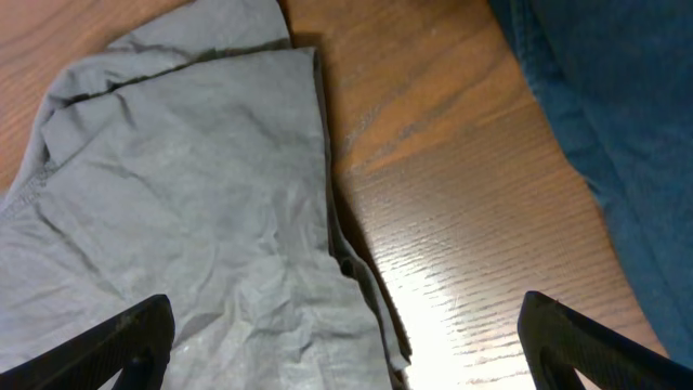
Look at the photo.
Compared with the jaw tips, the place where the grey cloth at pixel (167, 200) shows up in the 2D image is higher.
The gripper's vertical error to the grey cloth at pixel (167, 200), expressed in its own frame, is 1.9 inches down.
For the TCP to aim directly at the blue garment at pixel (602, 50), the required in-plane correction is 5.0 inches right and 2.5 inches up.
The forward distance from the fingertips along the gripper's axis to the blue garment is 4.5 inches.
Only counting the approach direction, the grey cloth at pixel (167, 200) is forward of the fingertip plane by 6.9 inches.
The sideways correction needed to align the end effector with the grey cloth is 5.5 inches left.
